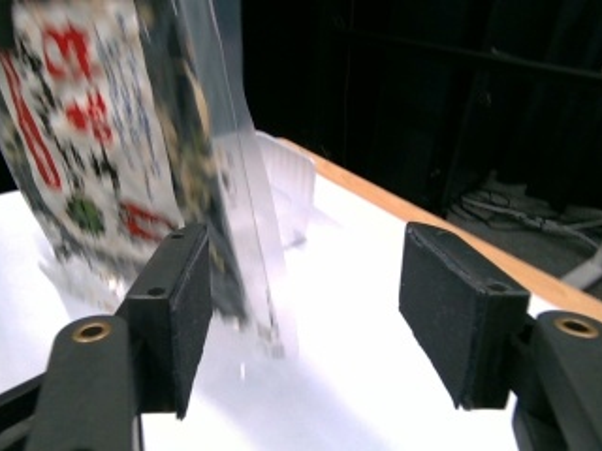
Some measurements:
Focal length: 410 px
Distance from camera: which is greater, the point at [301, 280] or the point at [142, 121]? point at [301, 280]
Can you tell if the point at [136, 64] is more than 110 mm away from the camera? Yes or no? Yes
Could you tell me how far apart the point at [55, 173] and the point at [136, 64] really are? In mm, please. Digits only. 94
Quick one: depth of the point at [19, 76]? In mm, please. Digits only. 182
